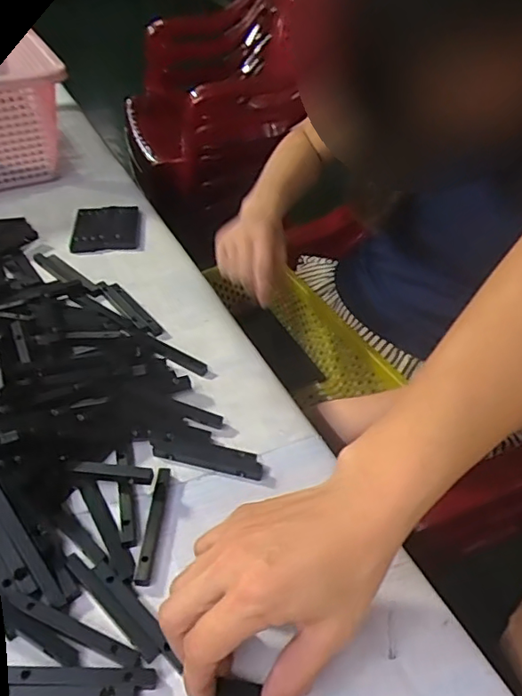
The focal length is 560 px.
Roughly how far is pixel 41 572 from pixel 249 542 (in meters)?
0.129

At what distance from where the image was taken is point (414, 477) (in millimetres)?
265

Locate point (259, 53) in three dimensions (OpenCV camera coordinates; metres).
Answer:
(-0.004, -0.726, 1.382)

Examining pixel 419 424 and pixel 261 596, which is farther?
pixel 419 424

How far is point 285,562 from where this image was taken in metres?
0.250

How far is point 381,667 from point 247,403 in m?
0.197

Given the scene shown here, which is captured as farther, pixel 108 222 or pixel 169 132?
pixel 169 132

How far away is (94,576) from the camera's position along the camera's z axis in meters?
0.314

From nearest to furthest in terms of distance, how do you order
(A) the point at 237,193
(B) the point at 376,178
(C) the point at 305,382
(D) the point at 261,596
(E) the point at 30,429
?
(D) the point at 261,596 < (E) the point at 30,429 < (B) the point at 376,178 < (C) the point at 305,382 < (A) the point at 237,193

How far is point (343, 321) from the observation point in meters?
0.663

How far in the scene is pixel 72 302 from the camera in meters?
0.486

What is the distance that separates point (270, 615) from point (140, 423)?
0.584 feet

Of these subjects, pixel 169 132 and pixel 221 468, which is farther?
pixel 169 132

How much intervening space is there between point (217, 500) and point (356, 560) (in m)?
0.129

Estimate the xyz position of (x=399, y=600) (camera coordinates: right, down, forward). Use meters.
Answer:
(0.080, 0.145, 0.319)

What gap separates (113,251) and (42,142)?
16.9 centimetres

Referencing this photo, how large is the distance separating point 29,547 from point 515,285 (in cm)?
29.4

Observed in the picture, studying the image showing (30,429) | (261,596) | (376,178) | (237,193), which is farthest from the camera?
(237,193)

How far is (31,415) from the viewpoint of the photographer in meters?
0.363

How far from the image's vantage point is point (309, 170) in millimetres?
748

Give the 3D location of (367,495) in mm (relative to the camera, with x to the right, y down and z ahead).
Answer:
(52, 72, 270)

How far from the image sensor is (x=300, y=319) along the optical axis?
740 mm

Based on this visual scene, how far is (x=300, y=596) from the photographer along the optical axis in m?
0.245
